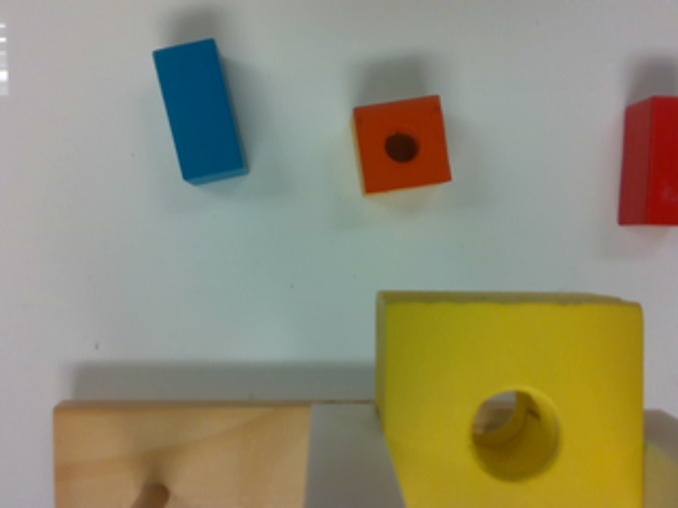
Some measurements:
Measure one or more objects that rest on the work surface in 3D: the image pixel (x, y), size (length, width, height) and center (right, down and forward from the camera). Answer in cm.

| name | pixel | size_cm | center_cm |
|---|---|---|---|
| orange block with hole | [401, 144] | [4.1, 4.0, 3.0] | [2.9, -5.1, 31.5] |

